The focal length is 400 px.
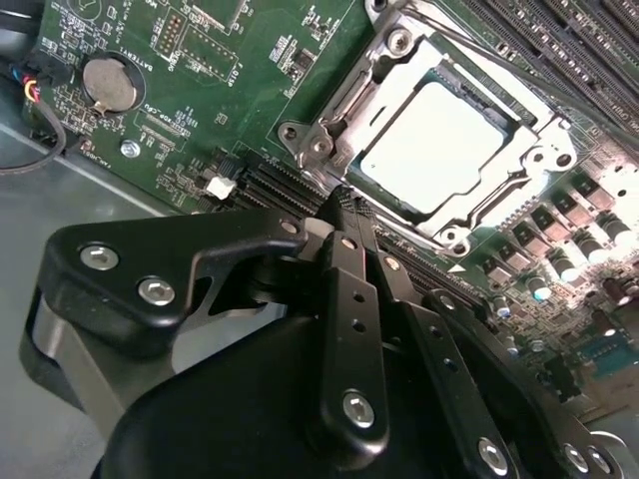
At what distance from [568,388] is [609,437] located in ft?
0.086

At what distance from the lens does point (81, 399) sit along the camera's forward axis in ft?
0.221

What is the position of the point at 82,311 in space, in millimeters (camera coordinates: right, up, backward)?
(-40, -13, -67)

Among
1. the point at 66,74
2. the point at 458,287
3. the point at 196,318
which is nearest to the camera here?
the point at 196,318

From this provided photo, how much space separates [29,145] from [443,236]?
17.8cm

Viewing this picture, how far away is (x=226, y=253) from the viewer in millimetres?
91

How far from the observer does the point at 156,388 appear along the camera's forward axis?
0.196 feet

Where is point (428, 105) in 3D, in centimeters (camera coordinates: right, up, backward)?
(4.0, 4.7, -14.1)

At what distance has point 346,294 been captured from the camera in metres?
0.091

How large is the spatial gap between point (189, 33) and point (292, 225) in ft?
0.275

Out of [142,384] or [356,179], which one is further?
[356,179]

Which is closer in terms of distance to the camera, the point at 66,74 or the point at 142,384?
the point at 142,384

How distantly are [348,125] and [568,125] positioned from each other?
0.080 m

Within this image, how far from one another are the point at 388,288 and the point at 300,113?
0.081 metres

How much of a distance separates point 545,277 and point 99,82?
211 millimetres

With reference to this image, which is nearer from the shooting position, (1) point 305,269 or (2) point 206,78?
(1) point 305,269

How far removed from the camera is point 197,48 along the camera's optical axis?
0.143 meters

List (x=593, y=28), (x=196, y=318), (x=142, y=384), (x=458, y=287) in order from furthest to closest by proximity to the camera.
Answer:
(x=458, y=287) > (x=593, y=28) > (x=196, y=318) > (x=142, y=384)

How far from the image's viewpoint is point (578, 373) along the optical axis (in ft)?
0.709

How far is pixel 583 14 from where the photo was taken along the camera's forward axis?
4.96 inches

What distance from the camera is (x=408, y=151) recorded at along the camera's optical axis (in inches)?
5.94

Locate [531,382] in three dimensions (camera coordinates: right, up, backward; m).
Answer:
(0.052, -0.035, -0.095)

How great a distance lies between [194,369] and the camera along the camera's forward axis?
0.066 m
